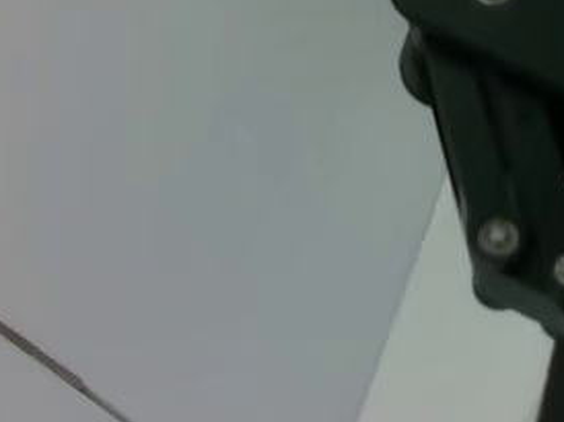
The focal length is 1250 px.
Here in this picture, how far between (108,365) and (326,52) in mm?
267

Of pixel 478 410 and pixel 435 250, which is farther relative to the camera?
pixel 435 250

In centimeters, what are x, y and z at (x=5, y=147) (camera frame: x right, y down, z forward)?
(-11.9, -2.8, 55.5)

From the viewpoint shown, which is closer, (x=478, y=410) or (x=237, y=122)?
(x=478, y=410)

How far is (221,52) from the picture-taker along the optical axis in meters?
0.67

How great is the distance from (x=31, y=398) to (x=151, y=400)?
0.168ft

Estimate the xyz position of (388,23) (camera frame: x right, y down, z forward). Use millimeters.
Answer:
(66, -118, 779)

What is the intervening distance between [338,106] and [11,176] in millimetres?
219

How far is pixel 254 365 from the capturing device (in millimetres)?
573

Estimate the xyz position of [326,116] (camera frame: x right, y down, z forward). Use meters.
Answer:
(0.024, -0.053, 0.695)

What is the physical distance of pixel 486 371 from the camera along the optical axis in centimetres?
51.5

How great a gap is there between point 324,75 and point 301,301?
160 millimetres

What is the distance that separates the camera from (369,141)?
70.5 centimetres

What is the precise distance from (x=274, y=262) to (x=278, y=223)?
0.02 meters

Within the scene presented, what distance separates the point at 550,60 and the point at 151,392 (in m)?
0.40

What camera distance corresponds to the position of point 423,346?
0.58 meters

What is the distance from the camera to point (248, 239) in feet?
2.00

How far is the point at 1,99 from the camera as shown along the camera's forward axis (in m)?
0.57

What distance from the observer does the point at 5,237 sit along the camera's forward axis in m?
0.53

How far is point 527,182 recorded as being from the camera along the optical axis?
0.16 m
